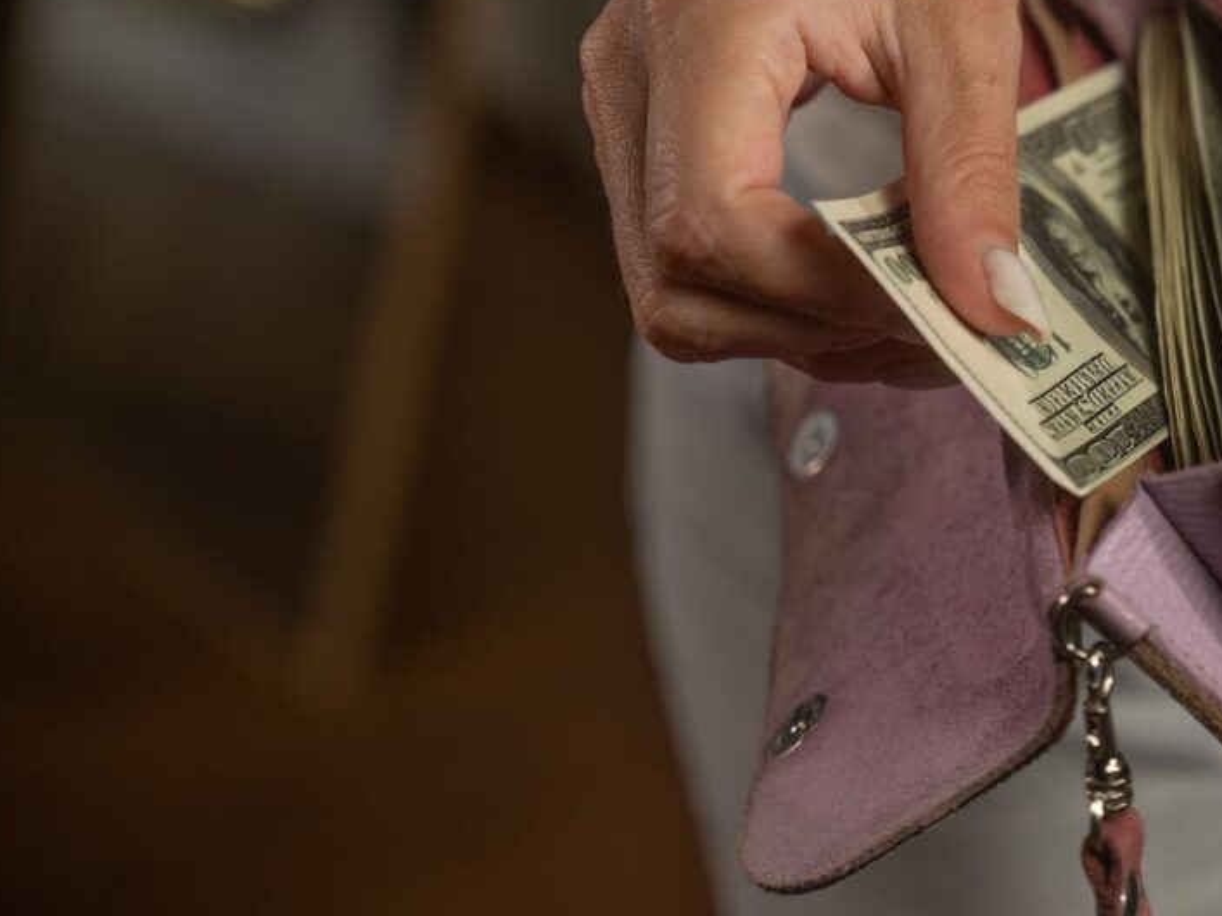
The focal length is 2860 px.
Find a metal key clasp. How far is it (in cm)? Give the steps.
Pixel: (1096, 706)
Edges: (1075, 586), (1100, 830)
Span in the image = √((1100 − 1075)² + (830 − 586)²) = 245 px
Real span ≈ 4.4 cm
Depth = focal length × real span ÷ span in the image = 2860 × 4.4 ÷ 245 = 51.4 cm
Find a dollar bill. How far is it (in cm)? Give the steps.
Pixel: (1072, 275)
Edges: (1029, 106), (1081, 496)
Span in the image = √((1081 − 1029)² + (496 − 106)²) = 393 px
Real span ≈ 7.5 cm
Depth = focal length × real span ÷ span in the image = 2860 × 7.5 ÷ 393 = 54.6 cm
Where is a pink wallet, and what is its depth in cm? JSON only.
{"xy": [1202, 552], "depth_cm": 50.4}
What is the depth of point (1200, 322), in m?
0.543
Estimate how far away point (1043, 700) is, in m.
0.501
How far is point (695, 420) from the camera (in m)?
0.710
